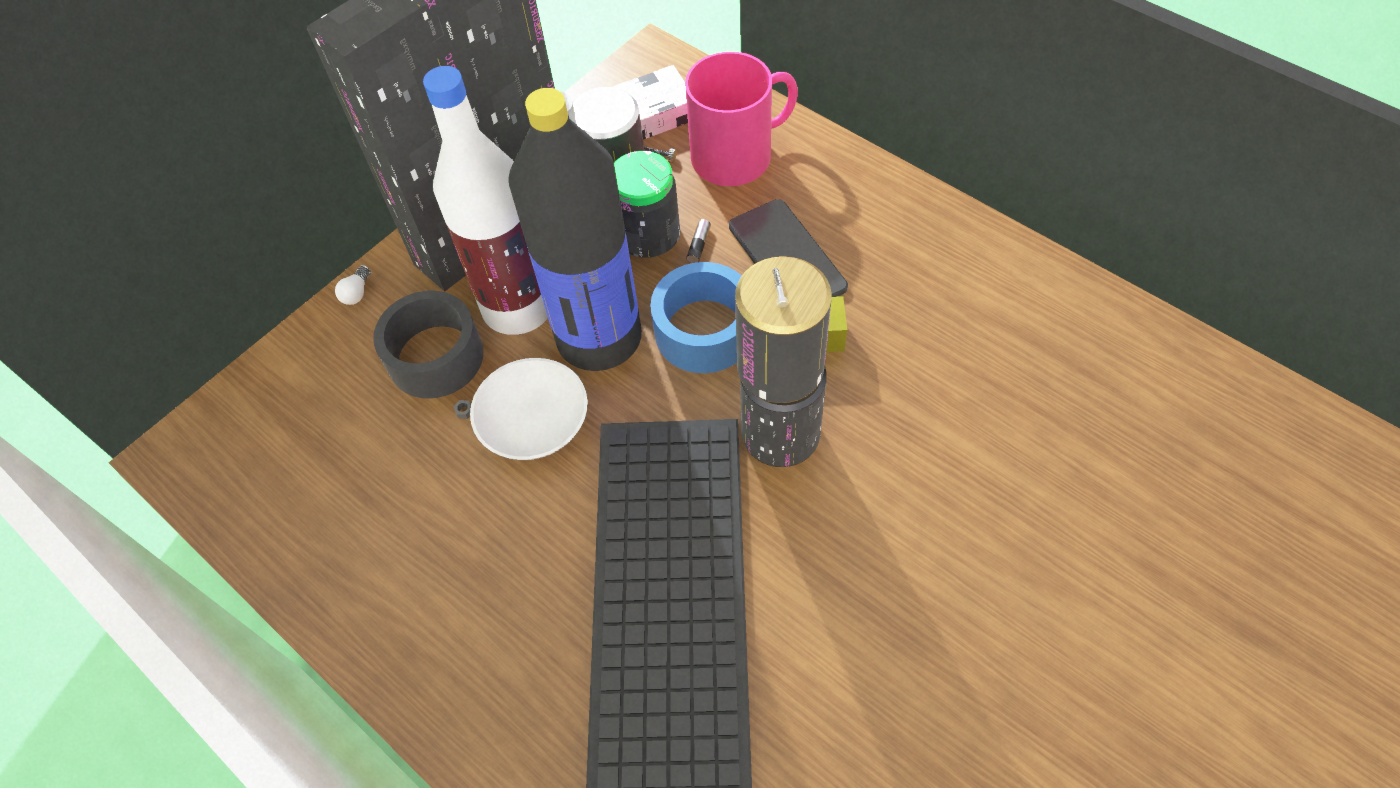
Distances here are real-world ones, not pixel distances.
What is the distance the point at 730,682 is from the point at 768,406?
0.750 ft

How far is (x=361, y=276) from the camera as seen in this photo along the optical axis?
107.9 cm

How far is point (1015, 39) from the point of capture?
1178mm

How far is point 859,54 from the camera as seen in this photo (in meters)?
1.360

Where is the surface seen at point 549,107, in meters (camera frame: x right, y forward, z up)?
(-0.113, 0.780, 0.216)

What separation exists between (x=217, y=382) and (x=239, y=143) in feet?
1.347

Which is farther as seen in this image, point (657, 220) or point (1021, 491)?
point (657, 220)

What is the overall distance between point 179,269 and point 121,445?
27.4cm

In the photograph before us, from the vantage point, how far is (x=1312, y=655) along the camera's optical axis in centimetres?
85.1

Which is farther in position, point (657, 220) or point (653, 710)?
point (657, 220)

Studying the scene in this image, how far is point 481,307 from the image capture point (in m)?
1.034

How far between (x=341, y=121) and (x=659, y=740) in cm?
98.3

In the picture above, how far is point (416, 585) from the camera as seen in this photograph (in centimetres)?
91.9

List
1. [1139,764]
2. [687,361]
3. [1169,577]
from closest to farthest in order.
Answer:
1. [1139,764]
2. [1169,577]
3. [687,361]

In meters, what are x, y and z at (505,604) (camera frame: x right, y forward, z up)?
(-0.170, 0.906, -0.184)

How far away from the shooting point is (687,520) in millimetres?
920

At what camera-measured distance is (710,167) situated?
1.127 metres
